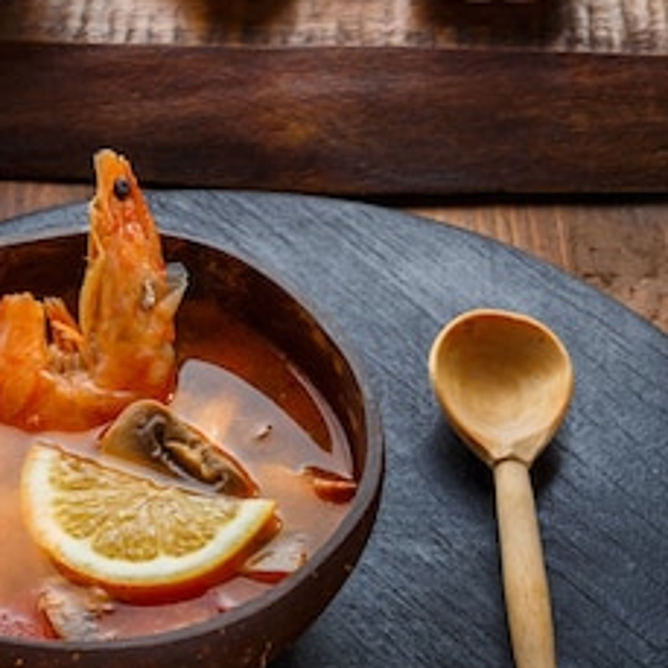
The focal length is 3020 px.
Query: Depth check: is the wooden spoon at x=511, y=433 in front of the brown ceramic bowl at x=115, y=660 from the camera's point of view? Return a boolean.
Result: false
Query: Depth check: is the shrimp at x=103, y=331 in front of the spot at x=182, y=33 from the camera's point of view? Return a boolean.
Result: true
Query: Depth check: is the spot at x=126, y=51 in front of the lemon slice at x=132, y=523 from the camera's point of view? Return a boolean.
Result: false
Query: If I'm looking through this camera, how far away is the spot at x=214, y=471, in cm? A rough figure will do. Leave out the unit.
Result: 69
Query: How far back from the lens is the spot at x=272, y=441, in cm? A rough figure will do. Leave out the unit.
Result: 70
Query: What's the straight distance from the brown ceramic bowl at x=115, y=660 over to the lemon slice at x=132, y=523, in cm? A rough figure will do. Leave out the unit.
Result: 4
